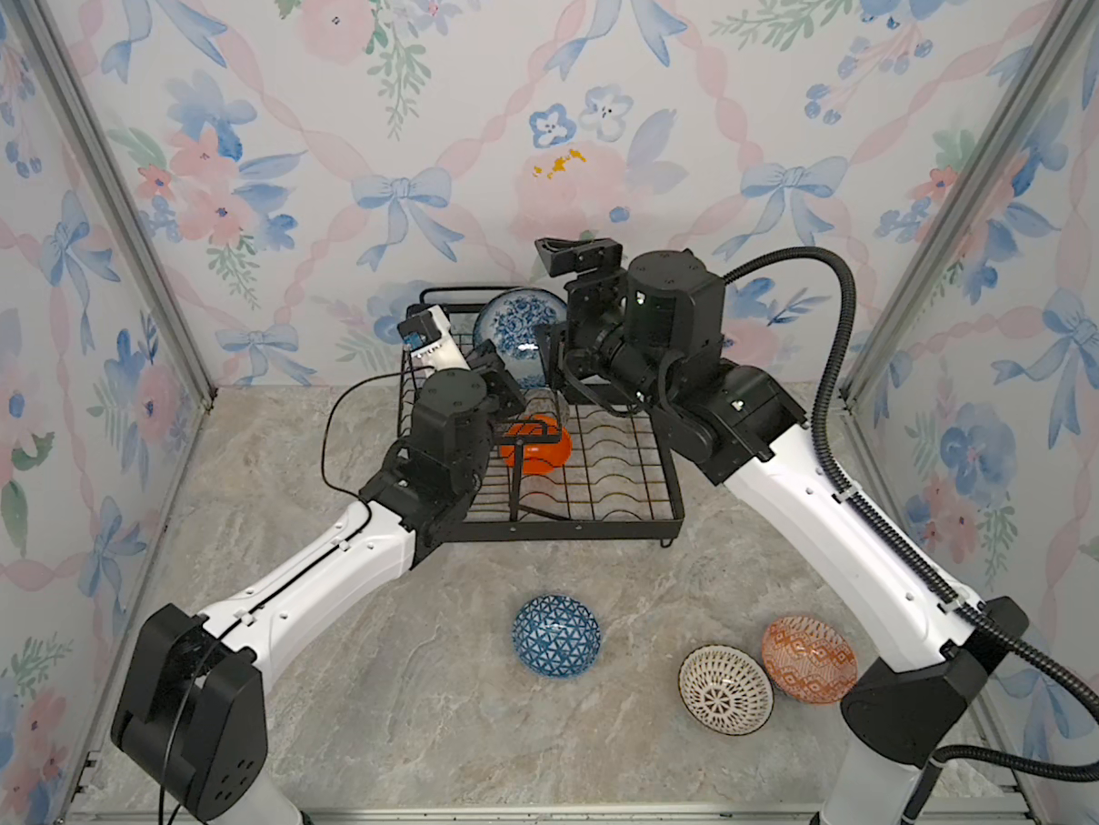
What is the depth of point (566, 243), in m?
0.630
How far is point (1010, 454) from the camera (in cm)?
89.0
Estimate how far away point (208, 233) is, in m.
1.020
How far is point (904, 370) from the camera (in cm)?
112.4
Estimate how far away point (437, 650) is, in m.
0.925
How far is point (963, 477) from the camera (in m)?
0.982
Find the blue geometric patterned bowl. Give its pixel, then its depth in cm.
(558, 637), 92.2 cm
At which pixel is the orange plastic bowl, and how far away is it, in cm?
(539, 458), 108.4 cm
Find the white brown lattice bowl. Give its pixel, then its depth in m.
(728, 690), 0.872 m
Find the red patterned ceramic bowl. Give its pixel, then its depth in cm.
(806, 659), 90.2 cm
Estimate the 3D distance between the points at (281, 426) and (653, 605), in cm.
68.5
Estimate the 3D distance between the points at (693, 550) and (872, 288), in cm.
52.2
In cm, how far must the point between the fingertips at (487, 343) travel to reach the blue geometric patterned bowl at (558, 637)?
41.1
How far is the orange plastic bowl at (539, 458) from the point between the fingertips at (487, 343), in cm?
34.1
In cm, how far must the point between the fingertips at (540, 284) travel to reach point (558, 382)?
10.4
